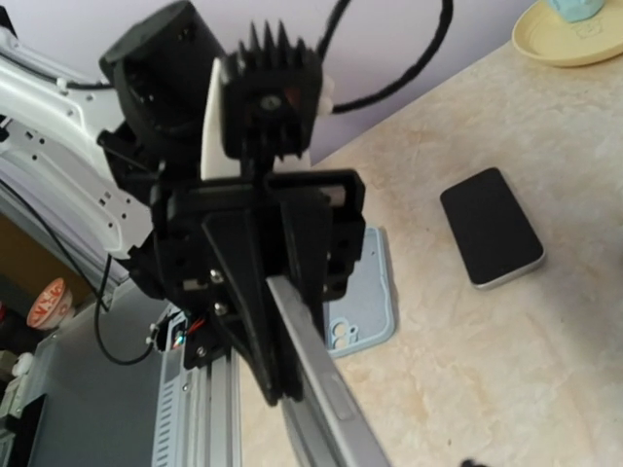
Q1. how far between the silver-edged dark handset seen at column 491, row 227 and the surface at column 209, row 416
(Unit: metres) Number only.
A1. 0.352

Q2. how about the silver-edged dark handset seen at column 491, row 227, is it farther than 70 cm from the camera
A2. No.

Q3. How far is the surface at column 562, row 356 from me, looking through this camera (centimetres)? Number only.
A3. 33.8

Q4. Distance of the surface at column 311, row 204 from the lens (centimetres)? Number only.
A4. 20.9

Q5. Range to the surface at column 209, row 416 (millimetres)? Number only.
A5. 516

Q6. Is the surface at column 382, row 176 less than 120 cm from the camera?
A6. Yes.

